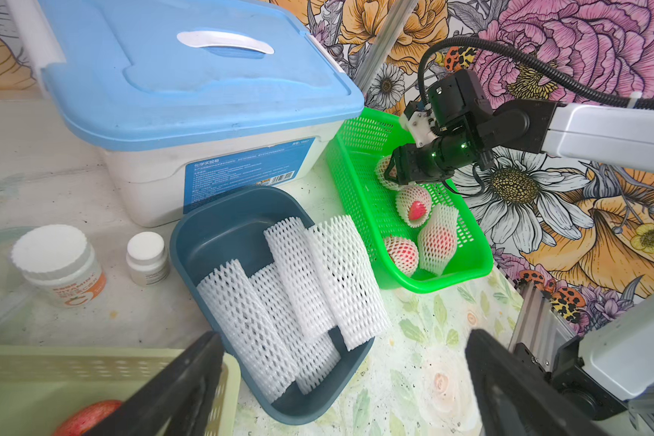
Straight-line range from the fingertips to the red apple seen at (x=91, y=414): 22.9 centimetres.
